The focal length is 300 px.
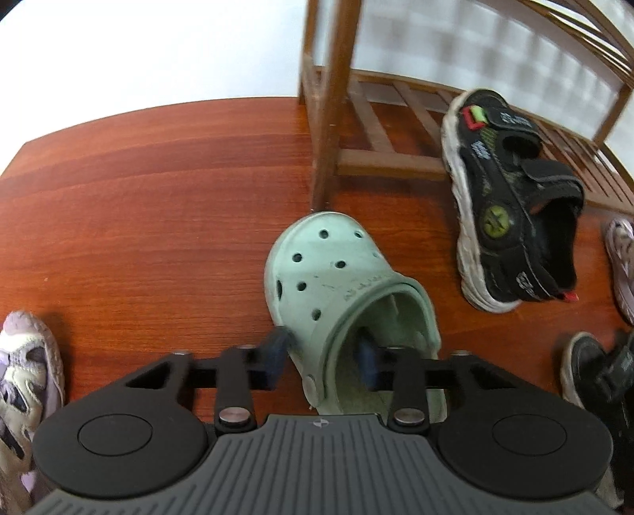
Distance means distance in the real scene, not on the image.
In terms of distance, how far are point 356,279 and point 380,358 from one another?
2.32 inches

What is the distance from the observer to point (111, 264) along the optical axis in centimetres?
20.1

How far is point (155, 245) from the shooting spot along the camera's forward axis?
0.217m

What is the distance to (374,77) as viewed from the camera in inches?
13.19

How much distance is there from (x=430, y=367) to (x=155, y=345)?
0.570 feet

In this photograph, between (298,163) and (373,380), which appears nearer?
(373,380)

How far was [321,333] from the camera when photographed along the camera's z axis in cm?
13.1

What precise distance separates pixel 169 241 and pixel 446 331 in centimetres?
22.9

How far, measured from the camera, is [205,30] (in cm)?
26.8

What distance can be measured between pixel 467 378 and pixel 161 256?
223mm

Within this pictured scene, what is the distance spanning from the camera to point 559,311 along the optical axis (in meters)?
0.227

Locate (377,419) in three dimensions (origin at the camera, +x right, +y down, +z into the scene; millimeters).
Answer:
(12, 36, 61)

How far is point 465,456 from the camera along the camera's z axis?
0.148 ft

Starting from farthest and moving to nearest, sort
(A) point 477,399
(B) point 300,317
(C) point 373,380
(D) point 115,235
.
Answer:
(D) point 115,235 > (B) point 300,317 > (C) point 373,380 > (A) point 477,399

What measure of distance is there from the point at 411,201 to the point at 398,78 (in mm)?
203

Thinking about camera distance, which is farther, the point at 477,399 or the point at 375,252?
the point at 375,252

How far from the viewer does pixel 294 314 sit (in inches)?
6.12

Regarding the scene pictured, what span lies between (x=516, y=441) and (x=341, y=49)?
0.179 meters

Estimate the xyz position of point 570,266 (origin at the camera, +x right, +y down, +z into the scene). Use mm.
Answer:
(178, 4, 160)

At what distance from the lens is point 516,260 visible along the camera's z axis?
6.34 inches

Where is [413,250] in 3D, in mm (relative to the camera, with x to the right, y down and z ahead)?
(76, -9, 244)

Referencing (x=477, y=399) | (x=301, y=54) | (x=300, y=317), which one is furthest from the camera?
(x=301, y=54)

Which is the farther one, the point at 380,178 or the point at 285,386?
the point at 380,178
